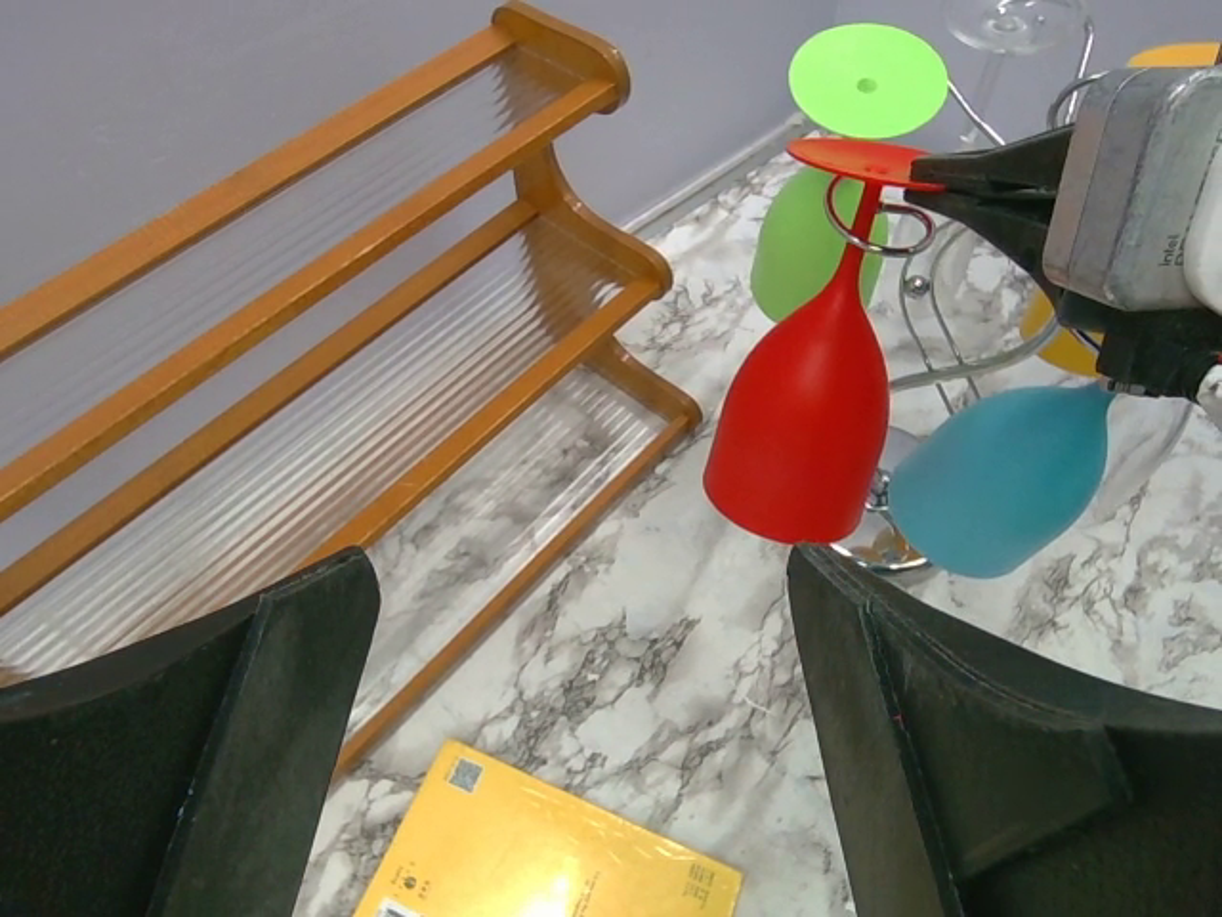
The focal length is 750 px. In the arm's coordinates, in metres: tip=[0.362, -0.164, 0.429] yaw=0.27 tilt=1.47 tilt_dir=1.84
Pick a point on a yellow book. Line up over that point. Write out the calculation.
Yellow book: at (493, 841)
Where the gripper would land: (619, 847)
Gap right in the image ≈ -0.081 m
Gap up in the image ≈ 0.005 m
Image right, in the arm's axes = (cos(yaw), sin(yaw)) = (cos(0.27), sin(0.27)) = (0.964, 0.267)
Image up, in the arm's axes = (-sin(yaw), cos(yaw)) = (-0.267, 0.964)
Move = gap right * image right + gap up * image up = -0.081 * (0.964, 0.267) + 0.005 * (-0.267, 0.964) = (-0.079, -0.017) m
Target = tip + move = (0.362, -0.164) + (-0.079, -0.017) = (0.283, -0.181) m
Length of the move = sqrt((-0.079)^2 + (-0.017)^2) = 0.081 m
Lined up before the move (within 0.02 m)? 0.081 >= 0.02, so no
